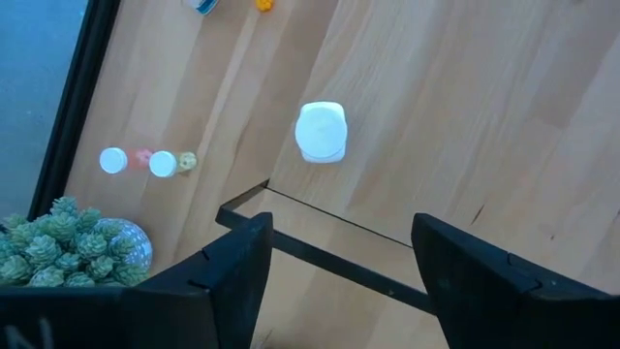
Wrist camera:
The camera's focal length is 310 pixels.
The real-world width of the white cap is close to 40 mm.
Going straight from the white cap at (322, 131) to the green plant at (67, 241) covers 267 mm.
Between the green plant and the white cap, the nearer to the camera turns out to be the white cap.
